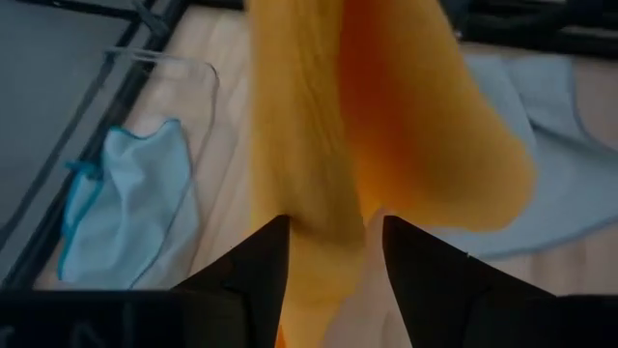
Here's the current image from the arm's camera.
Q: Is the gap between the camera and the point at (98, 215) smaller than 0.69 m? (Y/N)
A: Y
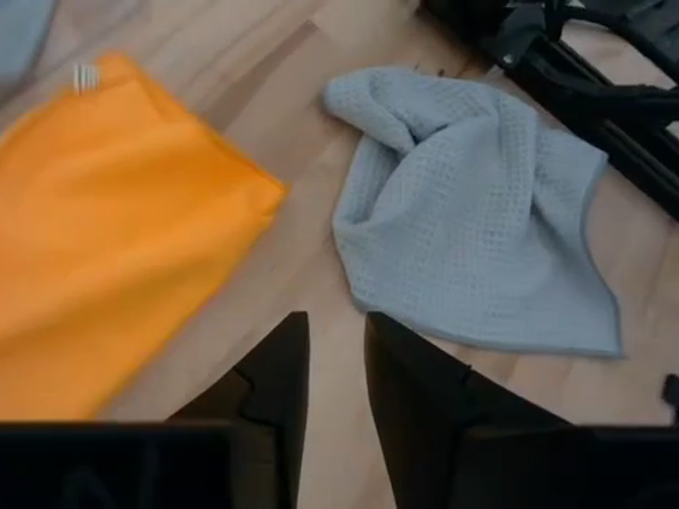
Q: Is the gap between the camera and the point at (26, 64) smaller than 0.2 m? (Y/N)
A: N
